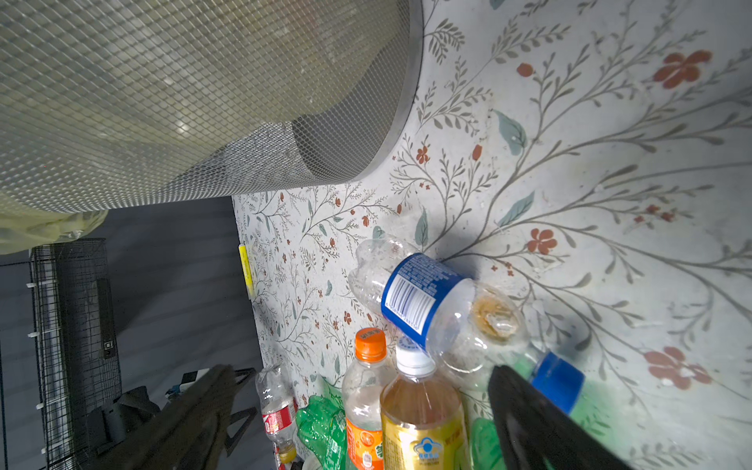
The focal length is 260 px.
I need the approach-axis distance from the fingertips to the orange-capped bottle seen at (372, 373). approx. 105 mm
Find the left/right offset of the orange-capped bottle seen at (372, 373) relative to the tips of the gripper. right 6 mm
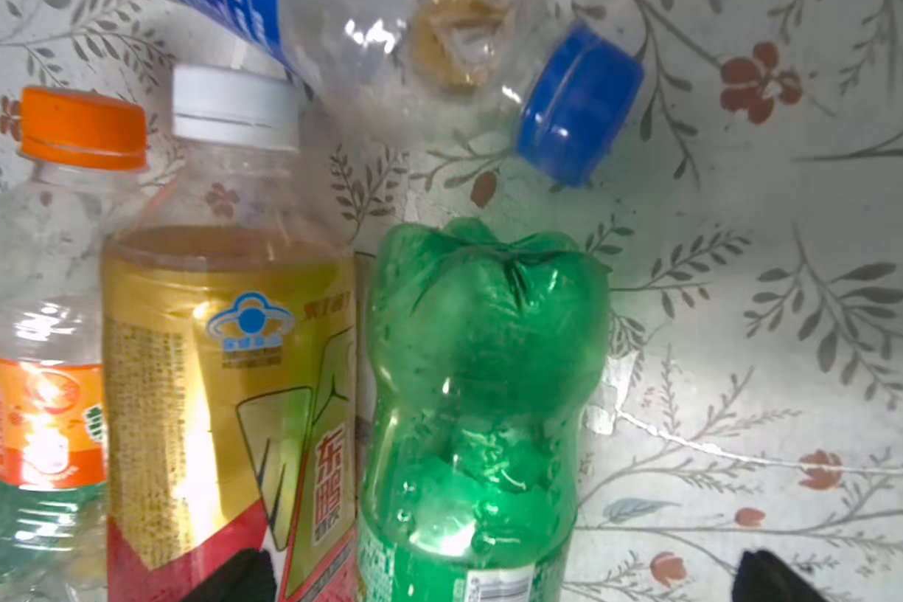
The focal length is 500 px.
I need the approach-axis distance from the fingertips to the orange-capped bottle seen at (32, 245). approx. 75 mm
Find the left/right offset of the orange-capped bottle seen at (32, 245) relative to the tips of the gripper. left 143 mm
